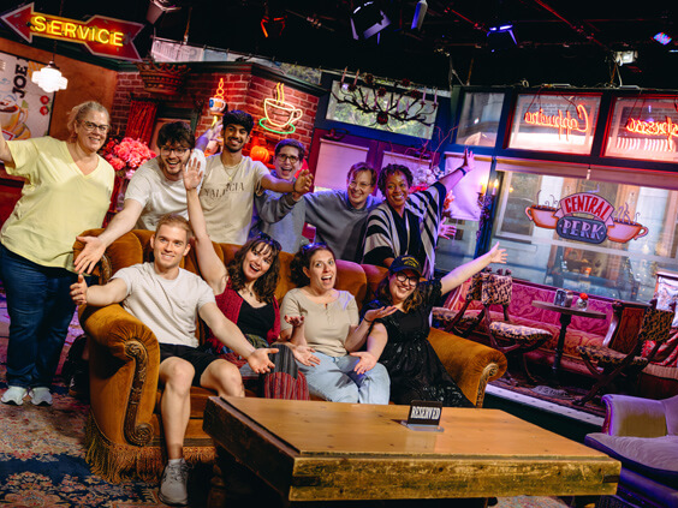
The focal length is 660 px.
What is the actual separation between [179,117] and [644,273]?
6925 millimetres

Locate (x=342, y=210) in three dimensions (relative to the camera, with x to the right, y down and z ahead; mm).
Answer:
(21, -304, 4598)

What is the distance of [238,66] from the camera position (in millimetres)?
8688

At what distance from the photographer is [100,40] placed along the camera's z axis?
7.81 meters

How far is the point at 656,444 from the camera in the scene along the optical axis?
3.64m

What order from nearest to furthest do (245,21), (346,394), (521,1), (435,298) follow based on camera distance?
(346,394), (435,298), (521,1), (245,21)

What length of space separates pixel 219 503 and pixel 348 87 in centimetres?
849

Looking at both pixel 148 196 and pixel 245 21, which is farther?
pixel 245 21

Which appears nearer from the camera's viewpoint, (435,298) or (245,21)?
(435,298)

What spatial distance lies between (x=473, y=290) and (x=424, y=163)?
3394 mm

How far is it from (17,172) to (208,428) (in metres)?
1.93

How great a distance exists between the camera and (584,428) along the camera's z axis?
5406 millimetres

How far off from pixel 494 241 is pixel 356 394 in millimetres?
7414

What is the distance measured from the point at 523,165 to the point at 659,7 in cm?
300

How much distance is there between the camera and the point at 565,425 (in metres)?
5.49

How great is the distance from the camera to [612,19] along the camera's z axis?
320 inches

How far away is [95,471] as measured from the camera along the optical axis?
3017 mm

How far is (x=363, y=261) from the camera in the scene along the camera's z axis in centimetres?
461

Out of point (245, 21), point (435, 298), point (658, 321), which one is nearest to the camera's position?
point (435, 298)

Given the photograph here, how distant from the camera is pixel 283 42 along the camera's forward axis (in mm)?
9613

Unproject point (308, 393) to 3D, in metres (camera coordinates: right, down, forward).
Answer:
(-0.15, 0.70, 3.31)

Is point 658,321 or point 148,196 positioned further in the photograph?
point 658,321

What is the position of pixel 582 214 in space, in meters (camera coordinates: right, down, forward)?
(3.61, -0.59, 9.72)
